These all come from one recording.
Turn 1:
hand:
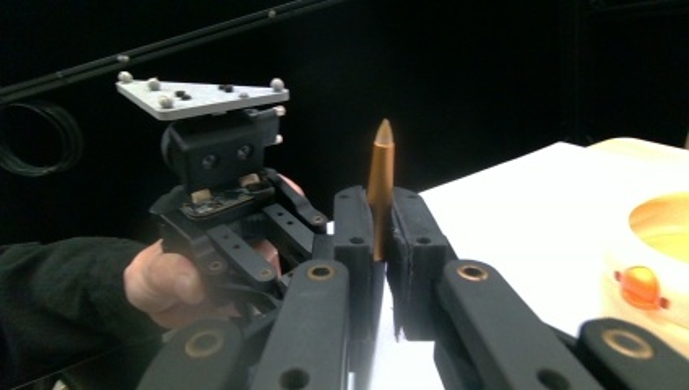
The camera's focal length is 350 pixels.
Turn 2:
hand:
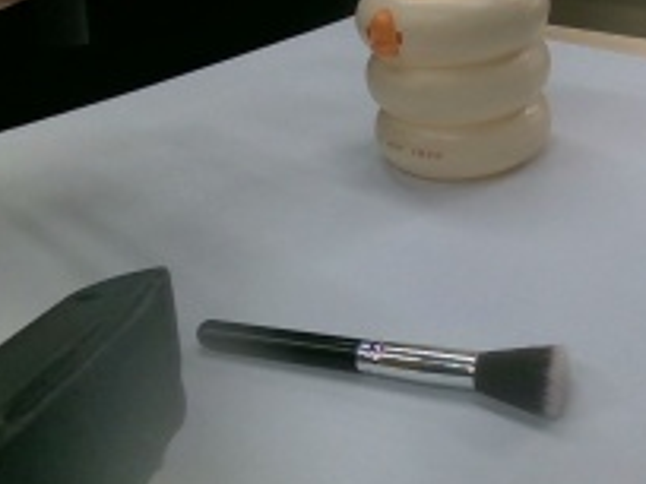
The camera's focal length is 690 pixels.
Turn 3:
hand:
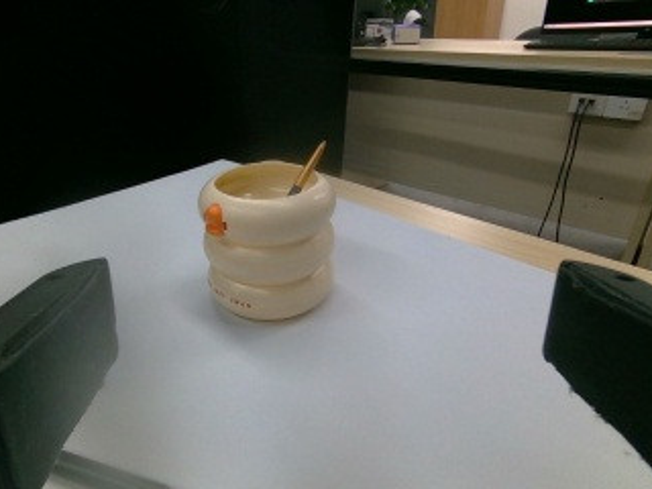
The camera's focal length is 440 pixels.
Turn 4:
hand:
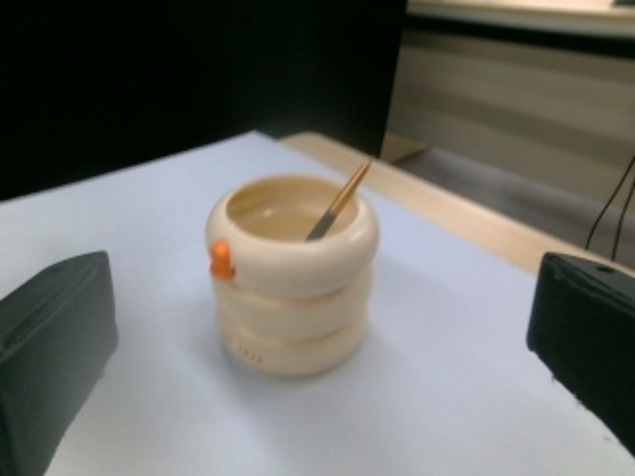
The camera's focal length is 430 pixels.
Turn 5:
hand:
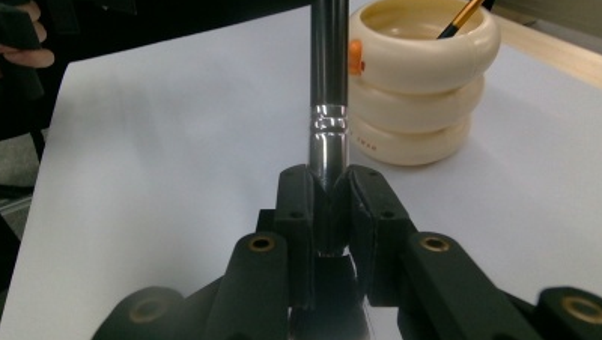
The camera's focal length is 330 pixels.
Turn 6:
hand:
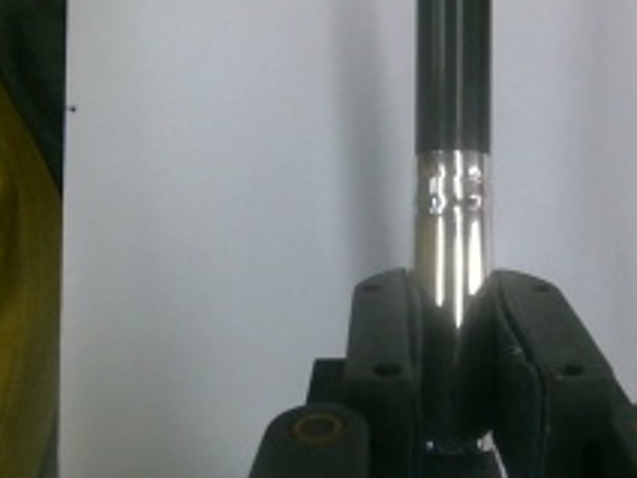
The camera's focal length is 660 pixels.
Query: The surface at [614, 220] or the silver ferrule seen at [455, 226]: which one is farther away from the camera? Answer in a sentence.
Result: The surface at [614, 220] lies farther out.
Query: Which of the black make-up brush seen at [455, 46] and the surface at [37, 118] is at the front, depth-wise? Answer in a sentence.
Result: The black make-up brush seen at [455, 46] is closest.
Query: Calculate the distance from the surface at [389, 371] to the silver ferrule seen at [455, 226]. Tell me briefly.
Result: Close to 2.1 cm.
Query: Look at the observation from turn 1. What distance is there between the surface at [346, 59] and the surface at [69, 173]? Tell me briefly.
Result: roughly 87.9 cm
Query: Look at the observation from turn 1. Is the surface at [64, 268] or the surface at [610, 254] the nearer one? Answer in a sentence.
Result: The surface at [610, 254] is closer to the camera.
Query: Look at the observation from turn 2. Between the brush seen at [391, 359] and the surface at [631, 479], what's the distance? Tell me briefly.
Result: Around 9.3 cm.
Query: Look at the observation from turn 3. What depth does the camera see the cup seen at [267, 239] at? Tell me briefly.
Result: Around 29.8 cm.
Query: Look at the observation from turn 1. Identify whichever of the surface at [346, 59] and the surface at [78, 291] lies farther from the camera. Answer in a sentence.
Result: The surface at [346, 59] is farther.
